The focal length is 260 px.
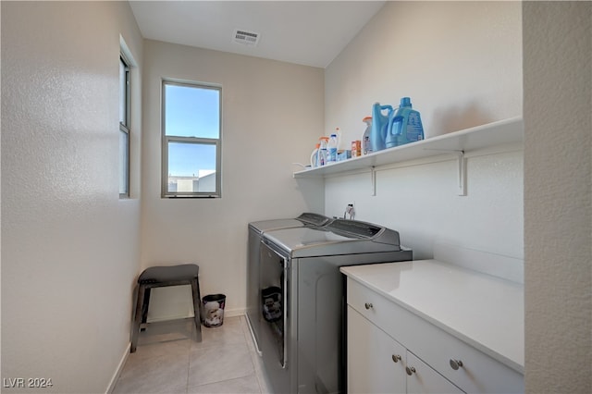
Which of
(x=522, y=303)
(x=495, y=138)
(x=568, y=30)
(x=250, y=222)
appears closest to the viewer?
(x=568, y=30)

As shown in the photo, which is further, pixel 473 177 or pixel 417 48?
pixel 417 48

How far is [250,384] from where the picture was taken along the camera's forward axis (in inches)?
70.4

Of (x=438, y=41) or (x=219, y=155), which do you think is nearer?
(x=438, y=41)

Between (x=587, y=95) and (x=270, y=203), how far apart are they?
2.69m

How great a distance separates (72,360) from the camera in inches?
46.2

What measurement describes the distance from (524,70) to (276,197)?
2.62 m

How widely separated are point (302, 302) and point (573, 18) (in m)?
1.40

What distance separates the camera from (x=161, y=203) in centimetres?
261

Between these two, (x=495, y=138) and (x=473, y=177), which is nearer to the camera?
(x=495, y=138)

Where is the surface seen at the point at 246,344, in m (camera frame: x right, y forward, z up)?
(-0.42, 2.27, -1.26)

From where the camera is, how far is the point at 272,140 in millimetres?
2967

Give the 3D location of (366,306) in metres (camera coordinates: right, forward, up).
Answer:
(0.33, 1.22, -0.51)

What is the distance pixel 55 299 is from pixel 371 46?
2637mm

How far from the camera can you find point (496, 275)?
4.22 ft

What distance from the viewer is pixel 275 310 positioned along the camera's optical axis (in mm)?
1718

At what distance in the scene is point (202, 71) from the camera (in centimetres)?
274

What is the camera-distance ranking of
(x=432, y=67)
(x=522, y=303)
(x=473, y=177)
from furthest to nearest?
(x=432, y=67), (x=473, y=177), (x=522, y=303)

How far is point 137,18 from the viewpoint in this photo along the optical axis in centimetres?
228

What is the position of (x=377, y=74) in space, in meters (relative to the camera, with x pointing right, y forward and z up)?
(0.68, 2.19, 1.01)

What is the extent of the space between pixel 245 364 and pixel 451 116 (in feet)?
7.24

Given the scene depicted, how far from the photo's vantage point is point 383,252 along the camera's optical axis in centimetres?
159

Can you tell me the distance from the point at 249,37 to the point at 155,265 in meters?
2.38
